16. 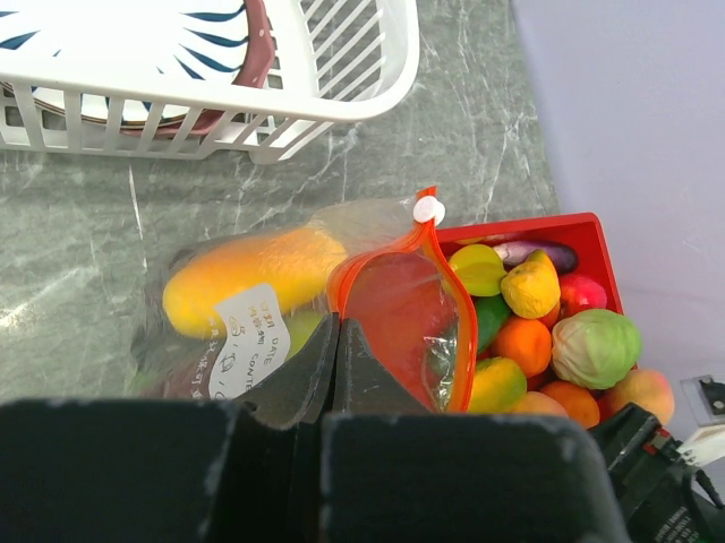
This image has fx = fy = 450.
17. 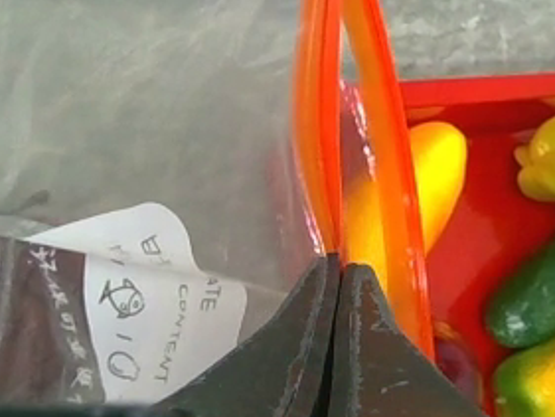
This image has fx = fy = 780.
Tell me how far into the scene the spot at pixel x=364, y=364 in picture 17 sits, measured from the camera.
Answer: Approx. 9 centimeters
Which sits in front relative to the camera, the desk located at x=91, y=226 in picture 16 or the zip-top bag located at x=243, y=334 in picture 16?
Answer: The zip-top bag
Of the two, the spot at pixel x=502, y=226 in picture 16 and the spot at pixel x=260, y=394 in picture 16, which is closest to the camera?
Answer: The spot at pixel x=260, y=394 in picture 16
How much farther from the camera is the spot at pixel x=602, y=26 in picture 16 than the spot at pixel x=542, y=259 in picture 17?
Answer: 19 centimeters
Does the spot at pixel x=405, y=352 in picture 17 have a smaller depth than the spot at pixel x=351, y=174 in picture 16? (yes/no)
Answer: Yes
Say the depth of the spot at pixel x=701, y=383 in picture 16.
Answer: Approx. 33 centimeters
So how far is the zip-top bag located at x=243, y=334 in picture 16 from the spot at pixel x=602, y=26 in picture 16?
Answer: Approx. 70 centimeters
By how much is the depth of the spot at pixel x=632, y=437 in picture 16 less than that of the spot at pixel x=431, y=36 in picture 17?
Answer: 18 centimeters
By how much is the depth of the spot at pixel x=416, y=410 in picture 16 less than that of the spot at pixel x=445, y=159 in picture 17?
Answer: 31 centimeters
